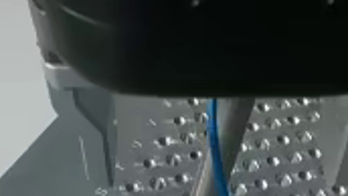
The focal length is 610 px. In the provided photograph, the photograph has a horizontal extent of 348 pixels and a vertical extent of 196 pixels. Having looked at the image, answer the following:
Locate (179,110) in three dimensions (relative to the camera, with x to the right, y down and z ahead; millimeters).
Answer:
(3, 7, 373)

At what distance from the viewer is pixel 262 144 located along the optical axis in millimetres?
365

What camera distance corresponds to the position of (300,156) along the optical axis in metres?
0.36

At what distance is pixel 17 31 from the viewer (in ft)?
1.34

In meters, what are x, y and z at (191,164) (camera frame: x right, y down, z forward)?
(0.010, 0.037, 0.342)

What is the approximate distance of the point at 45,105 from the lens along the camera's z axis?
362mm

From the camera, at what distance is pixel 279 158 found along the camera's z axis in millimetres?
355

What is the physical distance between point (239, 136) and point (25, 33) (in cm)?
25.1

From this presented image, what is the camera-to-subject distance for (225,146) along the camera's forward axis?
19.3 centimetres

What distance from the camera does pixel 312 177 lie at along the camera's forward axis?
34.8 cm

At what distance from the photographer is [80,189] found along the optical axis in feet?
1.05

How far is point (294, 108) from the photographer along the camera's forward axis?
0.39m

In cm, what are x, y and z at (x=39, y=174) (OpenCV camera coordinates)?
(-7.1, 4.1, 32.3)
